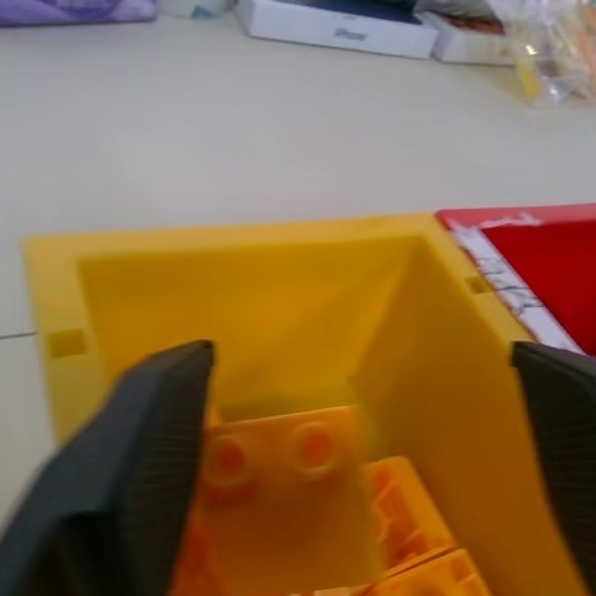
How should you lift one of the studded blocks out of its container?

Grip opposite sides, lift straight up.

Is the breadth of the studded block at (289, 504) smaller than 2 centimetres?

No.

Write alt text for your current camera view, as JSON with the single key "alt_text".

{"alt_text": "Robot gripper reaching over a yellow bin of orange toy blocks on a pale surface, next to a red bin"}

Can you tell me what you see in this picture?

My two dark gripper fingers are over a yellow bin holding orange studded blocks, with a red bin beside it and some boxes and wrapped items at the back of a pale surface.

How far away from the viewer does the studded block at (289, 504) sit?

About 10.6 centimetres.

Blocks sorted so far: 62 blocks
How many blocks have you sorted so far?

I have sorted 62 blocks so far.

